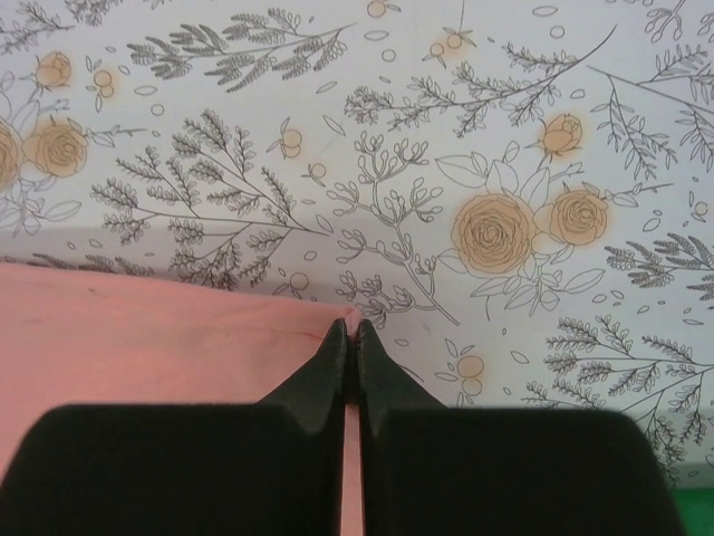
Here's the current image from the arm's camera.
(1) Quick one: depth of point 195,126 in cm? Just the number.
Solution: 21.5
(2) In this picture, how far from the camera is point 166,168 in cm? Just the number.
Solution: 21.7
(3) How far is point 55,60 from me, looking through this camera in cm? Just the number.
Solution: 21.7
(4) Guess how far point 351,277 is from the lens. Report lengths in cm. Just the number.
Solution: 21.5
(5) Camera distance of point 167,144 in cm? Just the number.
Solution: 21.6
(6) At what distance from the camera does point 683,274 appear in cm? Just the number.
Solution: 20.5
